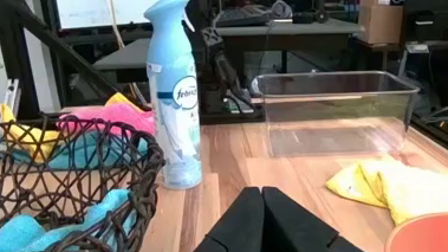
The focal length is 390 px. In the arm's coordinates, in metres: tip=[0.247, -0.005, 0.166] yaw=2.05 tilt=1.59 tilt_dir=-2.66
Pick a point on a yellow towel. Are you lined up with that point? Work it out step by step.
Yellow towel: pixel (422, 187)
Spot straight below the gripper: below the image
Error right in the image ~ 0.219 m
Error up in the image ~ 0.320 m
Image right, in the arm's axes = (cos(yaw), sin(yaw)) = (cos(2.05), sin(2.05)) = (-0.461, 0.887)
Image up, in the arm's axes = (-sin(yaw), cos(yaw)) = (-0.887, -0.461)
Move = error right * image right + error up * image up = 0.219 * (-0.461, 0.887) + 0.320 * (-0.887, -0.461) = (-0.385, 0.047) m
Goal = tip + move = (0.247, -0.005) + (-0.385, 0.047) = (-0.138, 0.042) m
Length of the move = sqrt((-0.385)**2 + 0.047**2) = 0.388 m
Lined up (within 0.02 m)? 0.388 >= 0.02, so no
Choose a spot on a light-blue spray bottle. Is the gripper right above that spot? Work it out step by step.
Light-blue spray bottle: pixel (176, 91)
Spot straight below the gripper: below the image
Error right in the image ~ -0.074 m
Error up in the image ~ 0.362 m
Image right, in the arm's axes = (cos(yaw), sin(yaw)) = (cos(2.05), sin(2.05)) = (-0.461, 0.887)
Image up, in the arm's axes = (-sin(yaw), cos(yaw)) = (-0.887, -0.461)
Move = error right * image right + error up * image up = -0.074 * (-0.461, 0.887) + 0.362 * (-0.887, -0.461) = (-0.287, -0.233) m
Goal = tip + move = (0.247, -0.005) + (-0.287, -0.233) = (-0.040, -0.238) m
Length of the move = sqrt((-0.287)**2 + (-0.233)**2) = 0.370 m
Lined up (within 0.02 m)? 0.370 >= 0.02, so no
